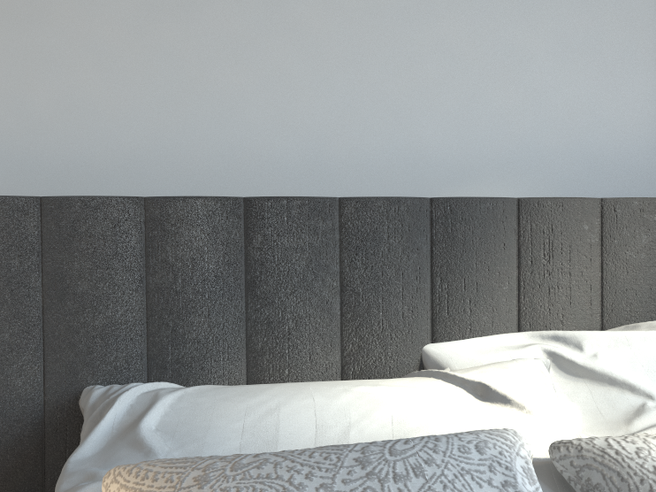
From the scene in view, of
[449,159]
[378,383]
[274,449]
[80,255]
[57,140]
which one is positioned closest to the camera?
[274,449]

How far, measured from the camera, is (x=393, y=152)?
1.58m

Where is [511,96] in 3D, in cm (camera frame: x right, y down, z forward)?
(38, -31, 161)

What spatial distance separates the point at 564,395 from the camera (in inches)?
52.6

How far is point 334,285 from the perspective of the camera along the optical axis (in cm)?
140

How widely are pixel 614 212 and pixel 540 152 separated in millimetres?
221

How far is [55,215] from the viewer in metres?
1.33

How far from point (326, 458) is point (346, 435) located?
258 mm

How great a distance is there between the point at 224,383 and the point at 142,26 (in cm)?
69

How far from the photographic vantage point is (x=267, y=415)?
3.84 ft

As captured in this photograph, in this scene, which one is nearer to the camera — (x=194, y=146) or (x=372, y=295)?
(x=372, y=295)

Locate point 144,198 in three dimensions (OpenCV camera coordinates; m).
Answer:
(-0.31, -0.08, 1.35)

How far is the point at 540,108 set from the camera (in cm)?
162

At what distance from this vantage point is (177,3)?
1.51 meters

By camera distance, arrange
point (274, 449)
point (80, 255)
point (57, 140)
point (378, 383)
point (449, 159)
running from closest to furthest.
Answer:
point (274, 449), point (378, 383), point (80, 255), point (57, 140), point (449, 159)

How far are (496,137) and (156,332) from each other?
0.78 meters

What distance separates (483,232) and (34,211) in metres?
0.78

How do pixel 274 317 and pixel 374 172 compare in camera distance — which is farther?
pixel 374 172

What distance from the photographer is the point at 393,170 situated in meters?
1.58

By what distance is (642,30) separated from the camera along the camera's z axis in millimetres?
1646

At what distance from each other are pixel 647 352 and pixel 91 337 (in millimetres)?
953

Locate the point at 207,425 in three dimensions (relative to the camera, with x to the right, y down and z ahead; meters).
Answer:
(-0.18, 0.26, 1.17)

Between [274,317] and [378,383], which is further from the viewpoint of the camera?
[274,317]
